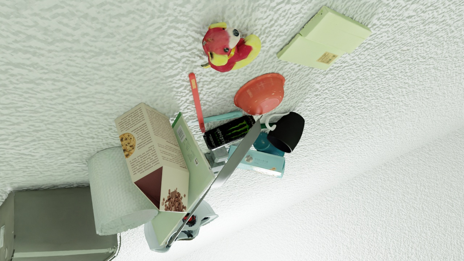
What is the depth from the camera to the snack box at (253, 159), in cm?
101.3
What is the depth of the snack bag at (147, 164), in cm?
64.4
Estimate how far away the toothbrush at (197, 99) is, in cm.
70.3
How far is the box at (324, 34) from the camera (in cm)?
69.2
